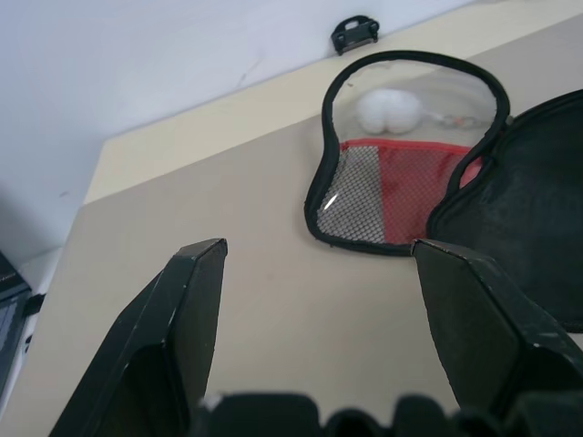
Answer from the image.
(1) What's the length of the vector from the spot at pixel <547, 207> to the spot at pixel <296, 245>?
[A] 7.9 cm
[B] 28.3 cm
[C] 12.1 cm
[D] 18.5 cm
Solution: D
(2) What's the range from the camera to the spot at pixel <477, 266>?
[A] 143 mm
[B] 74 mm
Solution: B
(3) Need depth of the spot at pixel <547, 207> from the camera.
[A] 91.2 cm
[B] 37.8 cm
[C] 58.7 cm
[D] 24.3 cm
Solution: D
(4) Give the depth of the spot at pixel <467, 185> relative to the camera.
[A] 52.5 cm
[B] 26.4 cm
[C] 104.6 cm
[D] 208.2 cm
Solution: B
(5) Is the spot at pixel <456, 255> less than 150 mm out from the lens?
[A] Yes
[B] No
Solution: A
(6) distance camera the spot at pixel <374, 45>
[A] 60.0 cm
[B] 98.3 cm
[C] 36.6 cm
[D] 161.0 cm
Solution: A
